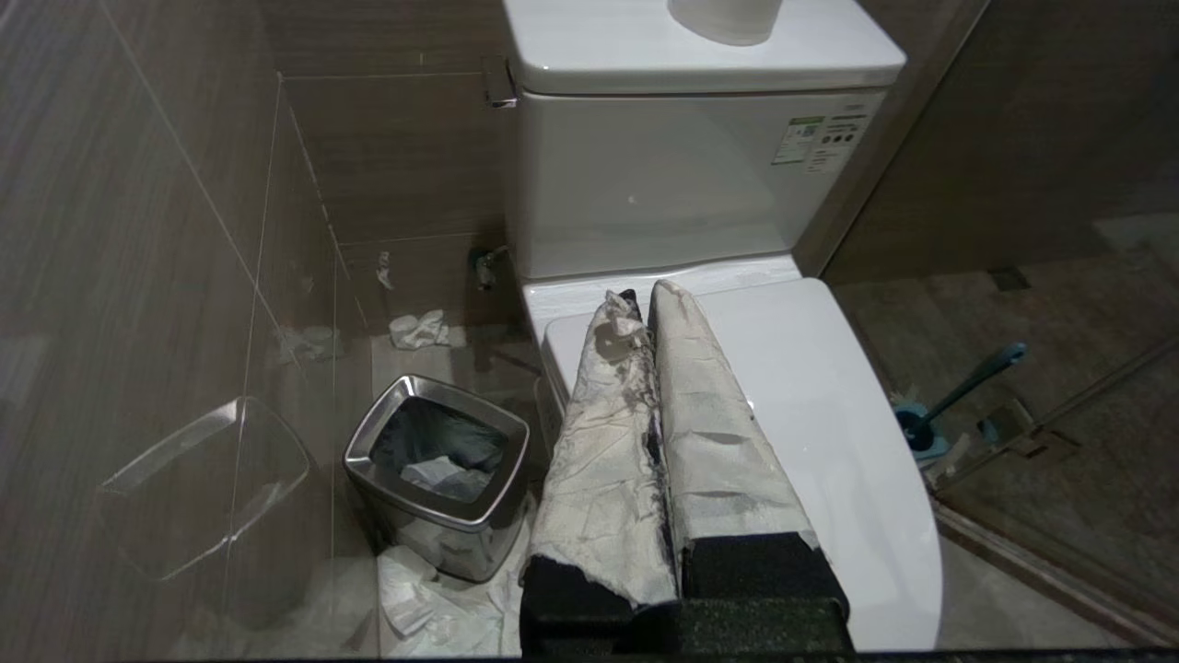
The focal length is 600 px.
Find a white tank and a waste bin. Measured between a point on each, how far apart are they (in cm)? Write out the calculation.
White tank: pixel (685, 136), depth ≈ 65.8 cm
Waste bin: pixel (436, 449), depth ≈ 94.5 cm
Gap across the image ≈ 52.9 cm
Depth gap = 94.5 - 65.8 = 28.7 cm
Total distance = √(gap across the image² + depth gap²) = √(52.9² + 28.7²) = 60.2 cm
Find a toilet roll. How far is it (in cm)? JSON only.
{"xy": [739, 29], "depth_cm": 60.9}
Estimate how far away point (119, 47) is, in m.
0.37
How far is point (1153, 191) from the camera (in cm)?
69.0
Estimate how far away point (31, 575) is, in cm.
24.4
